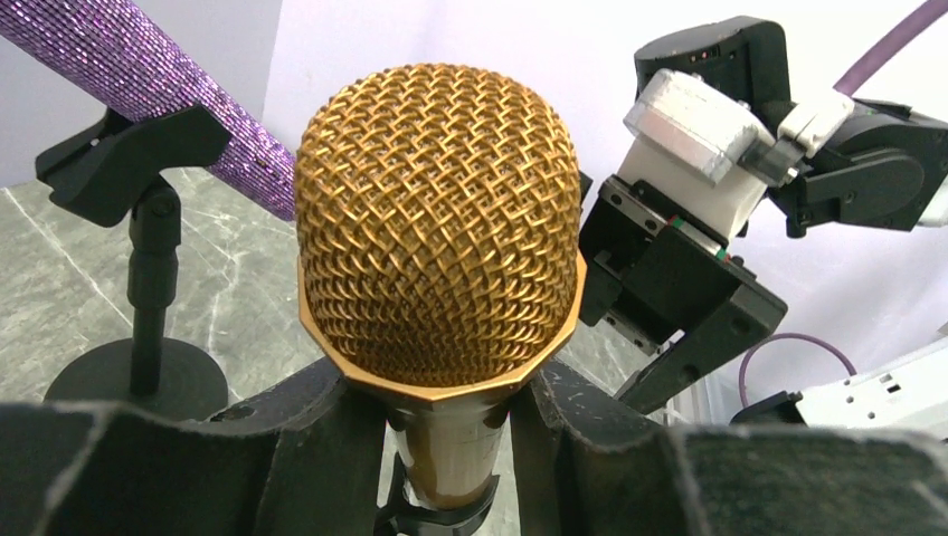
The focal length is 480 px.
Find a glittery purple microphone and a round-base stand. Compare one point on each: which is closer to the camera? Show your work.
Glittery purple microphone: at (93, 39), depth ~ 17.8 cm
Round-base stand: at (192, 393), depth ~ 35.4 cm
Comparison: 17.8 < 35.4
Closer to the camera: glittery purple microphone
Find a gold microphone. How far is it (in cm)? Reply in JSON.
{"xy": [436, 184], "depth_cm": 6.1}
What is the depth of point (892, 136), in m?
0.24
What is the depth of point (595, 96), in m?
0.60
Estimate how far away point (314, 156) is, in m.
0.07
